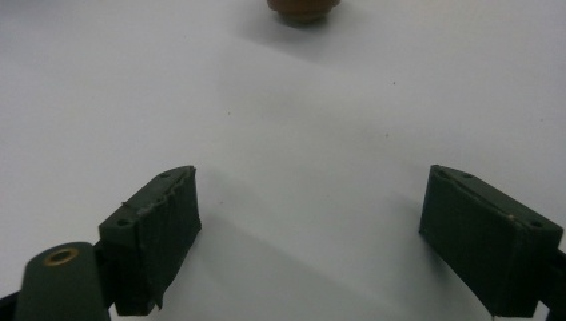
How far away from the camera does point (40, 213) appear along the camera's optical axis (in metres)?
0.112

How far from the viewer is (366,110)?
13.3 cm

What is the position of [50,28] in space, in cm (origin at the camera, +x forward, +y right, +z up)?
(16.7, -13.4, 7.6)

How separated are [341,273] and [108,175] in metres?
0.099

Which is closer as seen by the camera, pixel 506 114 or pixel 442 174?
pixel 442 174

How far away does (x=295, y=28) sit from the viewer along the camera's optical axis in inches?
6.33

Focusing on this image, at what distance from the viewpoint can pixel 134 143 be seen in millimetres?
127

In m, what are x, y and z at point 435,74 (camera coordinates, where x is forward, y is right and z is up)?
(0.143, 0.076, 0.042)

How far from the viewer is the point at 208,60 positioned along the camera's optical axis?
150 mm

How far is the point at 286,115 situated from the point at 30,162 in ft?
0.368

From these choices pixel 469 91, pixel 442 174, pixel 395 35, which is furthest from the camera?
pixel 395 35

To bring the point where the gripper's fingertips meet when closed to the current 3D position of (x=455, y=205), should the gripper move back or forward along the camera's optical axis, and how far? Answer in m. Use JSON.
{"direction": "back", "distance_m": 0.038}

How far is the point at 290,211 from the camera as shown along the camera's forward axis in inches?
4.34

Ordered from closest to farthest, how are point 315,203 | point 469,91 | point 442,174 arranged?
point 442,174 < point 315,203 < point 469,91

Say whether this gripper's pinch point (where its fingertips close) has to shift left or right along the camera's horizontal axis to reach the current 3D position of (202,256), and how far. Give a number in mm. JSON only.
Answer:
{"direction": "left", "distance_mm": 37}

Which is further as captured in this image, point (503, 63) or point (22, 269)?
point (503, 63)

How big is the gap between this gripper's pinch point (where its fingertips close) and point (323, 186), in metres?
0.009

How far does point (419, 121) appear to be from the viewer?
12.9 centimetres

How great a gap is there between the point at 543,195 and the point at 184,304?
0.454 feet

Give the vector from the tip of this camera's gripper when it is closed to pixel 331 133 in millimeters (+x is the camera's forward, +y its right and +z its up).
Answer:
(14, 13, 18)

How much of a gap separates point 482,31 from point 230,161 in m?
0.153

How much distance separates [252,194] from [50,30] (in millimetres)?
159

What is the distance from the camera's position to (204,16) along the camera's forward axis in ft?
0.550

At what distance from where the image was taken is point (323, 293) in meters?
0.096

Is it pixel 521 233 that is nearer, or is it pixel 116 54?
pixel 521 233

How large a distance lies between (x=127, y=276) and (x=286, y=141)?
0.079 meters

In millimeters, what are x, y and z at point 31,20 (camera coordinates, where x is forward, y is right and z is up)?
(170, -148, 82)
